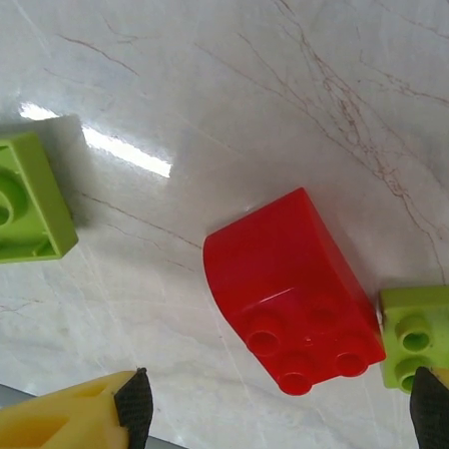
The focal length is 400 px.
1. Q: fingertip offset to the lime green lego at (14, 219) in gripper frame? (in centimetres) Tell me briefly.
Travel 6.9 cm to the left, 3.3 cm up and 2.5 cm forward.
